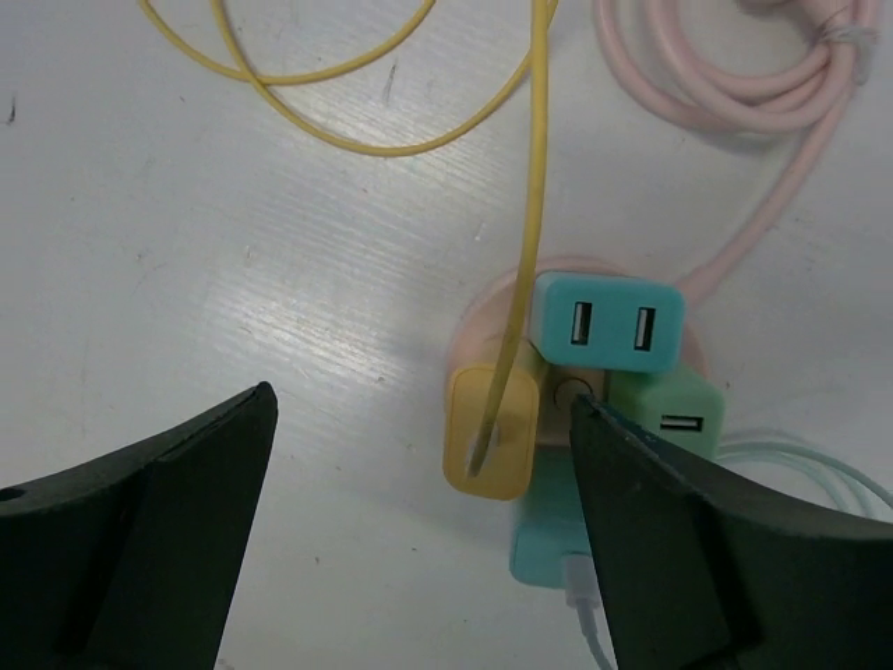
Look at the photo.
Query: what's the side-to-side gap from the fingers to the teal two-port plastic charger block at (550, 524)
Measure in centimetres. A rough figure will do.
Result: Right 4 centimetres
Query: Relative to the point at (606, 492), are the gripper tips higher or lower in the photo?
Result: Higher
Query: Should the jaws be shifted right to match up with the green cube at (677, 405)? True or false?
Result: True
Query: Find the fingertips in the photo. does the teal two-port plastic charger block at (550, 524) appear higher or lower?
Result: Lower
